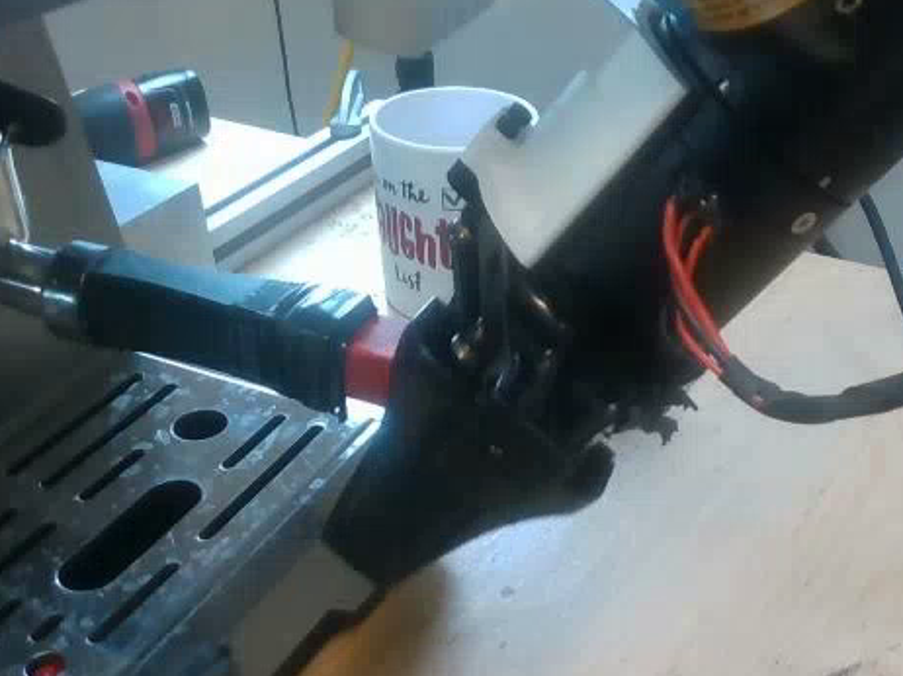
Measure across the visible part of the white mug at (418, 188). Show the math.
Physical size: about 10.3 cm
Opposite edges: (383, 274), (460, 86)
Apparent size = sqrt((460 - 383)^2 + (274 - 86)^2) = 203 px
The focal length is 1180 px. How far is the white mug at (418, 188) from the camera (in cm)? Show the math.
Distance from the camera = focal length * physical size / apparent size = 1180 * 10.3 / 203 = 59.9 cm
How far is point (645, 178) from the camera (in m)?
0.291
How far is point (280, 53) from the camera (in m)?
1.565
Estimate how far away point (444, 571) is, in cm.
45.0
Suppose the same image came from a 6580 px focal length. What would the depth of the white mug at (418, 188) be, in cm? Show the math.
Distance from the camera = focal length * physical size / apparent size = 6580 * 10.3 / 203 = 333.9 cm
